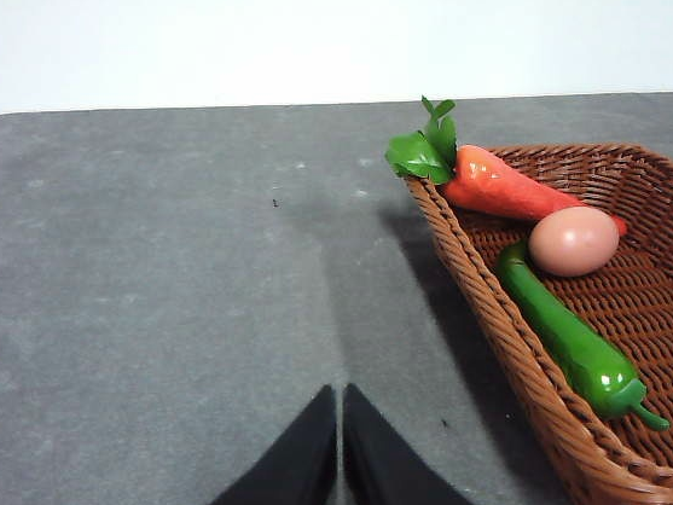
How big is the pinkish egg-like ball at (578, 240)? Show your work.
Real span ≈ 5.5 cm
Edges: (529, 250), (618, 233)
Span in the image = √((618 − 529)² + (250 − 233)²) = 91 px
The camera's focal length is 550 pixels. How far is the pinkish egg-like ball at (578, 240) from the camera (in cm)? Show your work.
Distance = focal length × real span ÷ span in the image = 550 × 5.5 ÷ 91 = 33.2 cm
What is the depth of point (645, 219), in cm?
40.3
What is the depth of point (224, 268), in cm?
40.0
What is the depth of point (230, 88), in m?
0.726
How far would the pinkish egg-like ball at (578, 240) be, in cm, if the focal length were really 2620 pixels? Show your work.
Distance = focal length × real span ÷ span in the image = 2620 × 5.5 ÷ 91 = 158.4 cm
